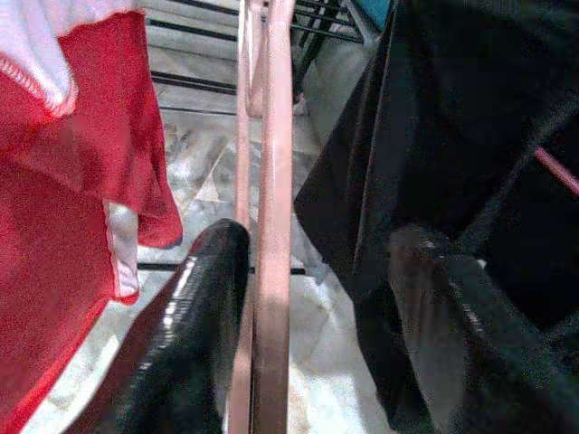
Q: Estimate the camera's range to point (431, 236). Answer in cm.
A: approximately 8.6 cm
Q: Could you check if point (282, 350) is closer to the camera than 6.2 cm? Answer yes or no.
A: no
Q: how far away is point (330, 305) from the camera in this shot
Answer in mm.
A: approximately 917 mm
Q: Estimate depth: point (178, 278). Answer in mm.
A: approximately 75 mm
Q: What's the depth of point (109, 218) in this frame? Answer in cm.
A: approximately 33.4 cm
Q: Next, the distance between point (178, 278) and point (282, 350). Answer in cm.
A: approximately 2.8 cm
